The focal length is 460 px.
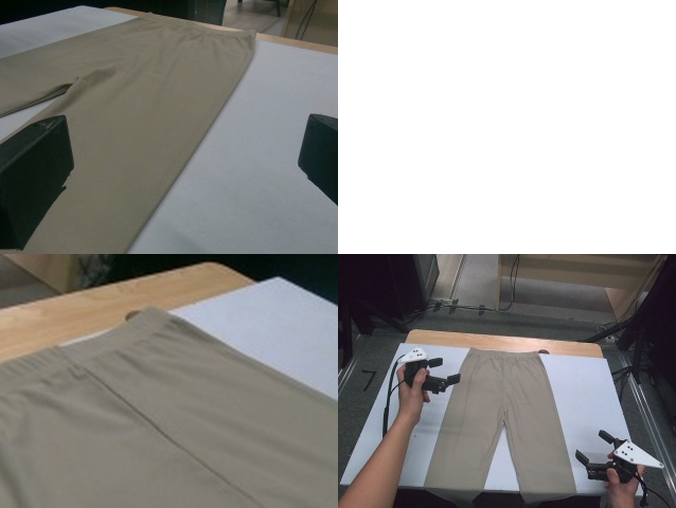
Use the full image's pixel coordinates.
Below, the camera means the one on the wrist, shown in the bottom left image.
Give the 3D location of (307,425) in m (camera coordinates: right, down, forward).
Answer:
(0.110, 0.036, 0.376)

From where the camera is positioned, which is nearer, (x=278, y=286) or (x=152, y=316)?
(x=152, y=316)

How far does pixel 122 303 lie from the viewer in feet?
1.730

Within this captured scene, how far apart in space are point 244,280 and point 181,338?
0.915ft

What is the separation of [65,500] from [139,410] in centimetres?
10.3

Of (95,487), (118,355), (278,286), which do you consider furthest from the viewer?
(278,286)

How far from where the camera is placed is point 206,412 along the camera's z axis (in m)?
0.354

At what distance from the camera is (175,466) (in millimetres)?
293

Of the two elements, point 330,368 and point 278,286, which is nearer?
point 330,368

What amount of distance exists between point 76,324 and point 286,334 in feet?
0.733

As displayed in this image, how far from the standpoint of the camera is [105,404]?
1.080 ft

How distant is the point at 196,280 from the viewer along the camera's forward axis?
640mm

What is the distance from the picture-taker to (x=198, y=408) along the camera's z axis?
0.355m

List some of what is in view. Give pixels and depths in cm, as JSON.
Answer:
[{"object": "waistband", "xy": [36, 370], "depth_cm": 34.3}]

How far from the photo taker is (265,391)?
0.403 meters

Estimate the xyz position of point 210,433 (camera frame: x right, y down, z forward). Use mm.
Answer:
(30, 38, 333)

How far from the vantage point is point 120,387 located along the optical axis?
13.78 inches

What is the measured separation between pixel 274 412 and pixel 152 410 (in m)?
0.105
